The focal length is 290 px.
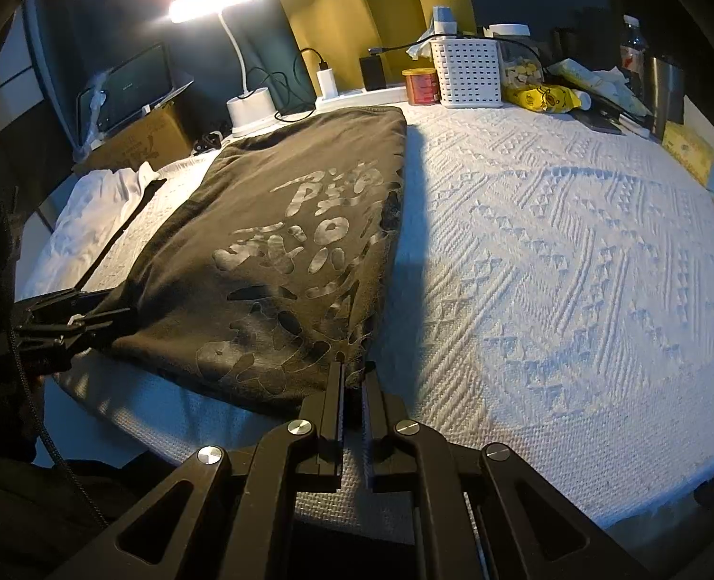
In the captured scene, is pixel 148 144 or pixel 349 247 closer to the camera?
pixel 349 247

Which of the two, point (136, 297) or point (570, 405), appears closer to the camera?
point (570, 405)

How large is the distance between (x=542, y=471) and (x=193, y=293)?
0.212m

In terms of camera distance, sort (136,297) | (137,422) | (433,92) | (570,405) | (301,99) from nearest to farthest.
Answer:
(570,405)
(137,422)
(136,297)
(433,92)
(301,99)

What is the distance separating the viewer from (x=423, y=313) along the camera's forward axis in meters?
0.148

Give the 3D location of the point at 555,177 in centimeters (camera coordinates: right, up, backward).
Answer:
(17.6, 9.9, -20.2)

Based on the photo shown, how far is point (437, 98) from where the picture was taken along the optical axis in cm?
39.5

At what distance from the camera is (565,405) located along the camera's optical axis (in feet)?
0.321

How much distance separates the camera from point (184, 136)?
0.475m

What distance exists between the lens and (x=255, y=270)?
0.564ft

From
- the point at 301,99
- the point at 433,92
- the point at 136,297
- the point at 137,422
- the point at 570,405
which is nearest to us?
the point at 570,405

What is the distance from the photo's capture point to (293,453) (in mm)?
66

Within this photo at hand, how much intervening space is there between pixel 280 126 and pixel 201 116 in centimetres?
23.6

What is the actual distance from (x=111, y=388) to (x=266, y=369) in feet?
0.479

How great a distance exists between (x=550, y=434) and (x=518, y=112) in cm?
42.6

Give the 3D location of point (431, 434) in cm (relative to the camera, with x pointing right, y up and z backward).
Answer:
(2.1, -3.9, -7.2)

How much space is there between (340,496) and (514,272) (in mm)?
145

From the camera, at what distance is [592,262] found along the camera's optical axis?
139 mm

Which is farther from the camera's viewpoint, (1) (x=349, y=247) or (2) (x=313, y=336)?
(1) (x=349, y=247)

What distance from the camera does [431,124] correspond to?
0.330 meters

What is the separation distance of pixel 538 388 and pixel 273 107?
63.8 centimetres

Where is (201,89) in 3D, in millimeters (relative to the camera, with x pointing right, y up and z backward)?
(-332, 437, -461)

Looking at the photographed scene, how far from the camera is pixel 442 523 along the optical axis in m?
0.042
